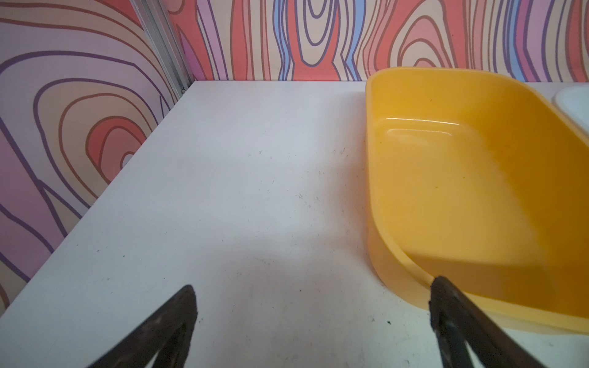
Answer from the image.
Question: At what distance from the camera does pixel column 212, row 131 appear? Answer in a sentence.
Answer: Relative to the camera, pixel column 212, row 131 sits at a depth of 30.2 centimeters.

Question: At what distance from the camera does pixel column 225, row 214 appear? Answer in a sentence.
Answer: Relative to the camera, pixel column 225, row 214 sits at a depth of 21.1 centimeters.

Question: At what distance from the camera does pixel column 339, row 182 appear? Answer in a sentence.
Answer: Relative to the camera, pixel column 339, row 182 sits at a depth of 22.7 centimeters.

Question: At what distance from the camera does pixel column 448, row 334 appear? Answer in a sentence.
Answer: Relative to the camera, pixel column 448, row 334 sits at a depth of 8.0 centimeters.

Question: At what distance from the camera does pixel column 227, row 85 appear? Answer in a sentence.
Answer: Relative to the camera, pixel column 227, row 85 sits at a depth of 38.5 centimeters.

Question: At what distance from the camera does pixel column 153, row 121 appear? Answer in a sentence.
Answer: Relative to the camera, pixel column 153, row 121 sits at a depth of 37.8 centimeters.

